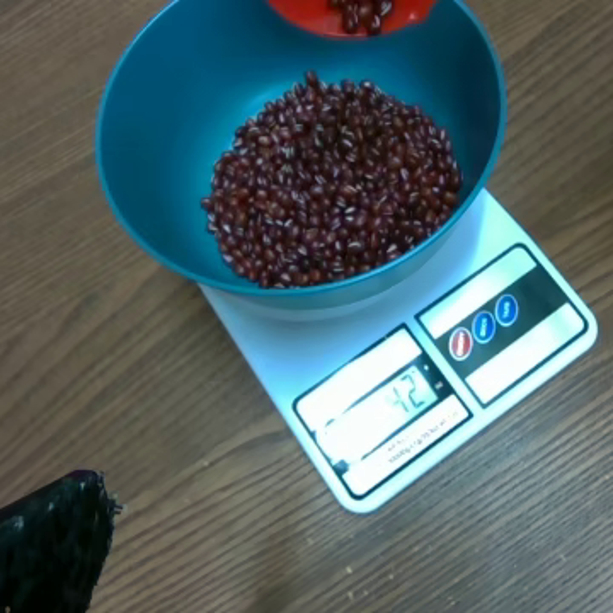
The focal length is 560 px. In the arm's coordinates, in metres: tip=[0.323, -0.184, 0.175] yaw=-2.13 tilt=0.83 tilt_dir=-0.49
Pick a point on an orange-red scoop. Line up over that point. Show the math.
Orange-red scoop: at (319, 24)
Spot straight below the gripper: (406, 518)
Gap right in the picture ≈ -0.029 m
Gap up in the picture ≈ 0.184 m
Picture right, in the arm's axes = (cos(yaw), sin(yaw)) = (cos(-2.13), sin(-2.13)) = (-0.531, -0.848)
Picture up, in the arm's axes = (-sin(yaw), cos(yaw)) = (0.848, -0.531)
Move = gap right · picture right + gap up · picture up = -0.029 · (-0.531, -0.848) + 0.184 · (0.848, -0.531) = (0.171, -0.073) m
New position = tip + move = (0.323, -0.184) + (0.171, -0.073) = (0.494, -0.257) m
Distance to move = √(0.171² + (-0.073)²) = 0.186 m
Lined up already (within 0.02 m)? 0.186 ≥ 0.02, so no
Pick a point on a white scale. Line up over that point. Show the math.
White scale: at (390, 375)
Spot straight below the gripper: (406, 518)
Gap right in the picture ≈ -0.006 m
Gap up in the picture ≈ 0.065 m
Picture right, in the arm's axes = (cos(yaw), sin(yaw)) = (cos(-2.13), sin(-2.13)) = (-0.531, -0.848)
Picture up, in the arm's axes = (-sin(yaw), cos(yaw)) = (0.848, -0.531)
Move = gap right · picture right + gap up · picture up = -0.006 · (-0.531, -0.848) + 0.065 · (0.848, -0.531) = (0.058, -0.029) m
New position = tip + move = (0.323, -0.184) + (0.058, -0.029) = (0.381, -0.213) m
Distance to move = √(0.058² + (-0.029)²) = 0.065 m
Lined up already (within 0.02 m)? 0.065 ≥ 0.02, so no
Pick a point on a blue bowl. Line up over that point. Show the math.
Blue bowl: at (217, 57)
Spot straight below the gripper: (406, 518)
Gap right in the picture ≈ -0.089 m
Gap up in the picture ≈ 0.211 m
Picture right, in the arm's axes = (cos(yaw), sin(yaw)) = (cos(-2.13), sin(-2.13)) = (-0.531, -0.848)
Picture up, in the arm's axes = (-sin(yaw), cos(yaw)) = (0.848, -0.531)
Move = gap right · picture right + gap up · picture up = -0.089 · (-0.531, -0.848) + 0.211 · (0.848, -0.531) = (0.226, -0.037) m
New position = tip + move = (0.323, -0.184) + (0.226, -0.037) = (0.549, -0.221) m
Distance to move = √(0.226² + (-0.037)²) = 0.229 m
Lined up already (within 0.02 m)? 0.229 ≥ 0.02, so no
